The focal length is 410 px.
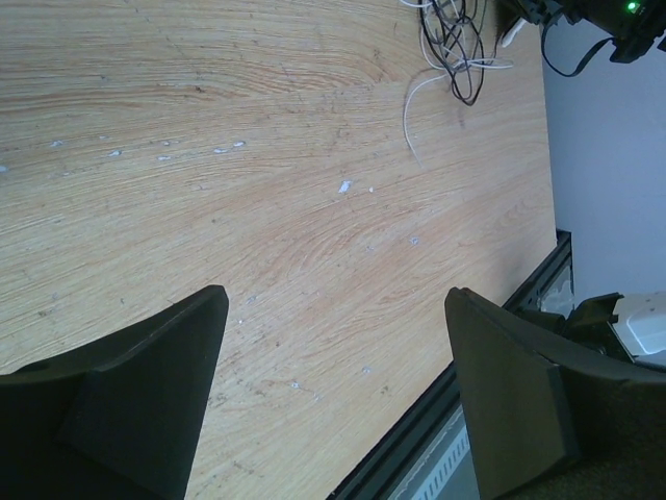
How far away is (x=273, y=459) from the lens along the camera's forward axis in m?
0.305

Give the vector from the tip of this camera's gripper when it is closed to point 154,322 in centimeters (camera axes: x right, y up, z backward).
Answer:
(-4.0, -0.1, 4.5)

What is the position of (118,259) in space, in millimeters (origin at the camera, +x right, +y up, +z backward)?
(-118, -5, -223)

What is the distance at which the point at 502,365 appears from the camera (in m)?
0.097

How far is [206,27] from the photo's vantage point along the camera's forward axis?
0.253m

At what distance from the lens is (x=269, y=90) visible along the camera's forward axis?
28.9 cm

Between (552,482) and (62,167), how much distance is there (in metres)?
0.234

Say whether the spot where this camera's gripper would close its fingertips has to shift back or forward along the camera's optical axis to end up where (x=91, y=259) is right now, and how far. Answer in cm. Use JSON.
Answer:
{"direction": "forward", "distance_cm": 6.3}

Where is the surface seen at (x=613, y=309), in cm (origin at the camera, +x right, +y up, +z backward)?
(35.3, -7.4, -50.8)

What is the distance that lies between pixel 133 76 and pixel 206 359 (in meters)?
0.178

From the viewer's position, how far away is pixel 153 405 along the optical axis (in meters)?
0.092

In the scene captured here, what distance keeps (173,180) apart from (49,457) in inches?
7.94

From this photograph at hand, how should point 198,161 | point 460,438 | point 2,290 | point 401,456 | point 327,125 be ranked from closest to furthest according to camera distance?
point 2,290, point 198,161, point 327,125, point 401,456, point 460,438

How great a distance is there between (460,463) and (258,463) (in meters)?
0.323

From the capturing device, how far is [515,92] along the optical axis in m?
0.595

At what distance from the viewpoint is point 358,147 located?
14.11 inches

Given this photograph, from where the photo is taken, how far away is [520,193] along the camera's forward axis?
62.4 centimetres

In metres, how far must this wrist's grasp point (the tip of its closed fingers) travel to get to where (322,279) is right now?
0.184

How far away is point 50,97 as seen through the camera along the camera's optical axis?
0.648 ft

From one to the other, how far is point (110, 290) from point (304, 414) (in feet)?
0.591

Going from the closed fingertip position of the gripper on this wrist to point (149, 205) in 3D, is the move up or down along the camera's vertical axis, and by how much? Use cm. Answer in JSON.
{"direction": "up", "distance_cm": 4.4}

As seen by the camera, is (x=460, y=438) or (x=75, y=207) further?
(x=460, y=438)

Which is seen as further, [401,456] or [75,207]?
[401,456]

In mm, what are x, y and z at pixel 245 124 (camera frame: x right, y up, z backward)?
(-60, 86, -277)

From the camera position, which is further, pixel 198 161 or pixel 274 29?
pixel 274 29

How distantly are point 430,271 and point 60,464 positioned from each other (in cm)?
41.3

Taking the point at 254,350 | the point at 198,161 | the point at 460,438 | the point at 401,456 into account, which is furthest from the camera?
the point at 460,438
